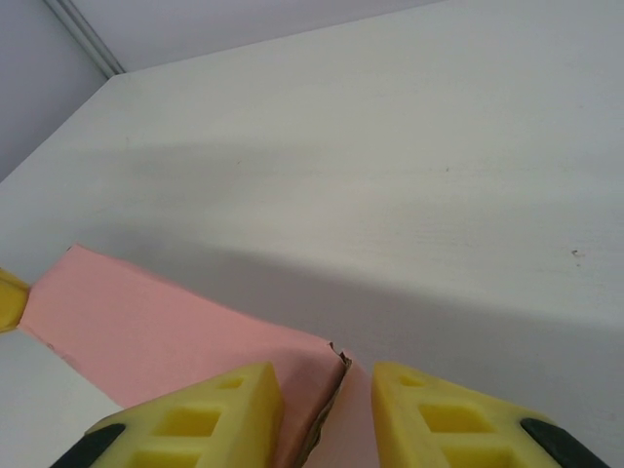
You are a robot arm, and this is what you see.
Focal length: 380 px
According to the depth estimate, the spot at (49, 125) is 636 millimetres from the camera.
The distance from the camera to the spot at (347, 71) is 388 millimetres.
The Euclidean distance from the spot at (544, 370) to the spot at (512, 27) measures 304 millimetres.
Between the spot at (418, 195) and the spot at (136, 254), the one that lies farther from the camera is the spot at (136, 254).
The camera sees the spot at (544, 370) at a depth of 164 millimetres.
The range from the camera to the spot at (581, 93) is 257 millimetres.
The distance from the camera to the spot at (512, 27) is 332 millimetres.
